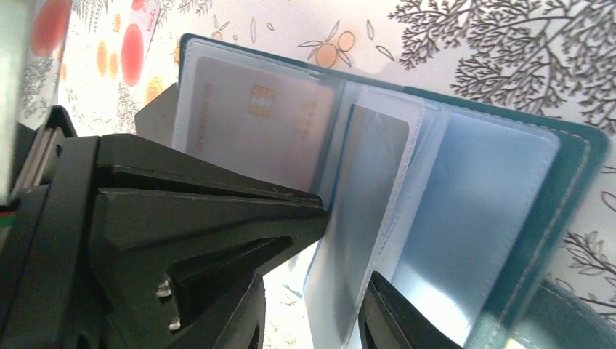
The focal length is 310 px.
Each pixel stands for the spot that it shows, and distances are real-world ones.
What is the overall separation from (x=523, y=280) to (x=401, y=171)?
47mm

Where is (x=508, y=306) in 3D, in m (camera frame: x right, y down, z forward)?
(0.057, 0.037, 0.089)

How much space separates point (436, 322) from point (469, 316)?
0.040 feet

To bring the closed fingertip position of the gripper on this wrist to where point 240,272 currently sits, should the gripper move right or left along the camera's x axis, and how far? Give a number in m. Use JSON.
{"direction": "left", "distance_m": 0.028}

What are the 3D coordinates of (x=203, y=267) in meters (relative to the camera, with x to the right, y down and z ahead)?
(-0.042, 0.036, 0.122)

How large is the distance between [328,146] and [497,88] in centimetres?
6.2

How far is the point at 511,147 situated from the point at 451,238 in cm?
3.2

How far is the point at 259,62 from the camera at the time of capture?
11.9cm

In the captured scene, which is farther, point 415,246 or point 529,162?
point 415,246

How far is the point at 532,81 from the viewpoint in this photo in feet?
0.29

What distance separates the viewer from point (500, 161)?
0.09m

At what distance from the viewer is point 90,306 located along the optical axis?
0.229 feet

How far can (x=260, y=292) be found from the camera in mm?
90

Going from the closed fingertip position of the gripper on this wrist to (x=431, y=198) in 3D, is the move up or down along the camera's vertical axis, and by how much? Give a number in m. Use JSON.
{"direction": "up", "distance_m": 0.027}

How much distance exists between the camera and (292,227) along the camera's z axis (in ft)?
0.37

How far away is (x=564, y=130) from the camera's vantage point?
82 mm

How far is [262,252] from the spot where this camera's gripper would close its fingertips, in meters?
0.03

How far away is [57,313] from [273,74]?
0.313 feet

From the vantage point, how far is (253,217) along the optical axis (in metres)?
0.10

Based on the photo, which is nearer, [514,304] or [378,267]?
[514,304]

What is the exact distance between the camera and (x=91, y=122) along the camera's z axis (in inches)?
14.68

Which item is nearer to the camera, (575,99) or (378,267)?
(575,99)

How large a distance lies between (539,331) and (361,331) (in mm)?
51

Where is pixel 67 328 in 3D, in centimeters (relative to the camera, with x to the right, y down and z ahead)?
(-4.5, 2.8, 5.8)

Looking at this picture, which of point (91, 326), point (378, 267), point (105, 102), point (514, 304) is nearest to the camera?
point (91, 326)

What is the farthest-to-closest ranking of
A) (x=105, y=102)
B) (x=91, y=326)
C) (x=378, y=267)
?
1. (x=105, y=102)
2. (x=378, y=267)
3. (x=91, y=326)

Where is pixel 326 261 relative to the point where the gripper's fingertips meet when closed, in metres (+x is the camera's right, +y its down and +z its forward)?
(0.005, -0.001, 0.027)
